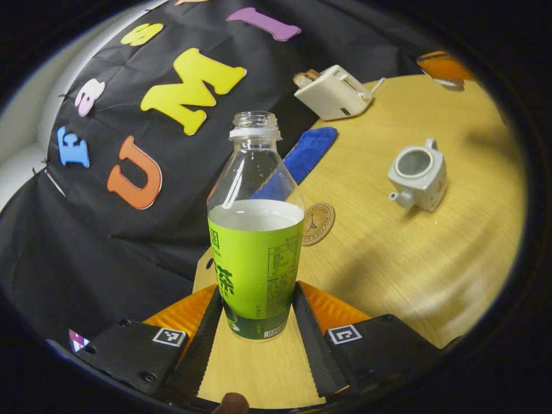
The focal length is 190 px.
1. Say the depth of the table at 404,258. Roughly is fine.
around 16 cm
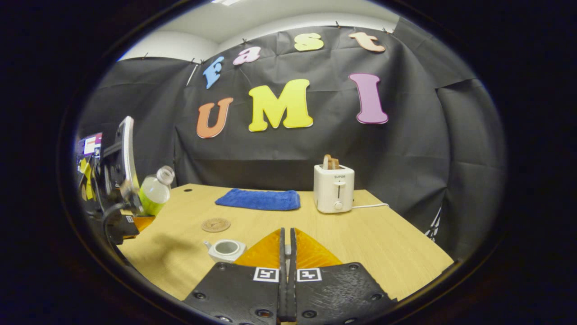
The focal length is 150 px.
2. Say the depth of the teapot at 225,249. Roughly is fine.
around 20 cm
